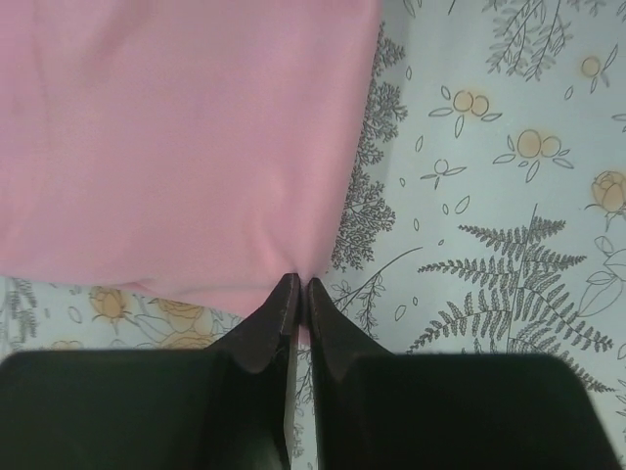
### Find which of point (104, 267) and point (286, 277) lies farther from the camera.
point (104, 267)

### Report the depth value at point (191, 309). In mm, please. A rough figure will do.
roughly 195 mm

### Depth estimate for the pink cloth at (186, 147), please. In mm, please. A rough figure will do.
roughly 179 mm

